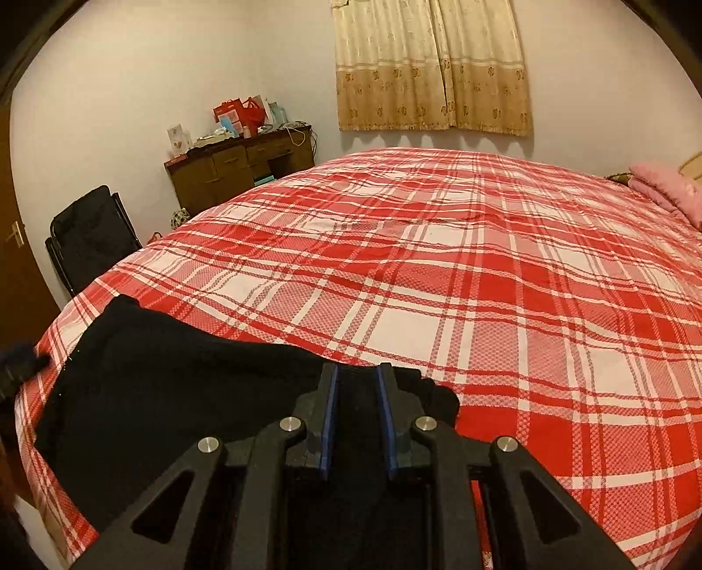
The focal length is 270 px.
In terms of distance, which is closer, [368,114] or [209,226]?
[209,226]

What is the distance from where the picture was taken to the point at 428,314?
7.29 inches

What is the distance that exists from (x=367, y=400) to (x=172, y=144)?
6.839 ft

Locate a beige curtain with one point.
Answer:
(434, 65)

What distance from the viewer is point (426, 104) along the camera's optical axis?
148.3 cm

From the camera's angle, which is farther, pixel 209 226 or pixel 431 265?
pixel 209 226

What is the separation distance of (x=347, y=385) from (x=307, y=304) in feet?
0.35

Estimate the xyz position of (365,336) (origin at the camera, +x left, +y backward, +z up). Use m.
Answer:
(-0.008, -0.179, -0.024)

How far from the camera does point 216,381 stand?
13.2 cm

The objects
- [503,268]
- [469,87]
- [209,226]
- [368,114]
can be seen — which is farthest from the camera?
[368,114]

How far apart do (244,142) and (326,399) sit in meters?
1.91

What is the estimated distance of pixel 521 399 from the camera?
117 mm

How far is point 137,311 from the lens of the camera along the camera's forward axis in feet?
0.53

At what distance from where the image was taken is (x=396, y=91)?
4.997 ft

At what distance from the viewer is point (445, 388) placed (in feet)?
0.39

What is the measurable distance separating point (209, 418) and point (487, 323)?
17.8 centimetres

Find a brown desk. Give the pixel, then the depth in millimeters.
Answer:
(237, 171), 1490 millimeters

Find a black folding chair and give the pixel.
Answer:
(92, 232)

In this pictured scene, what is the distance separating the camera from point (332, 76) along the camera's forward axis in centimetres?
164.4

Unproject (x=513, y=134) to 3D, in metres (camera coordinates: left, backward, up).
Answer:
(-1.121, -1.367, 1.172)
